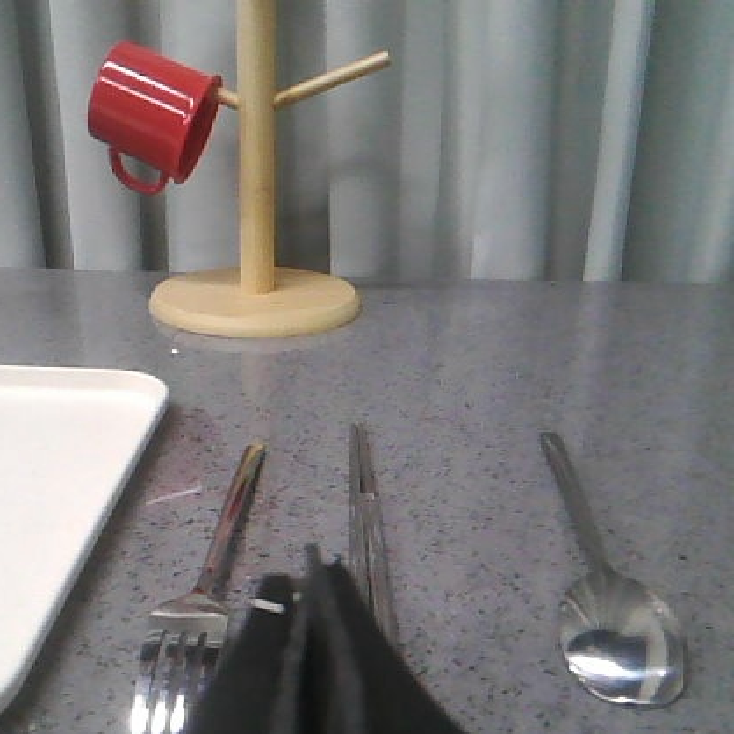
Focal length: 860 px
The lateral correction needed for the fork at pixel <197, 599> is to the left.
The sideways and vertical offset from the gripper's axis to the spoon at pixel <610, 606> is 9.7 cm to the right and 8.7 cm down.
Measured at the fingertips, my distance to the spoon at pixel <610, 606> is 19.1 cm.
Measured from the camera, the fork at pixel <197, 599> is 27.9 cm away.
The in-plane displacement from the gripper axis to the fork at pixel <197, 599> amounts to 3.5 cm to the left and 8.7 cm down.
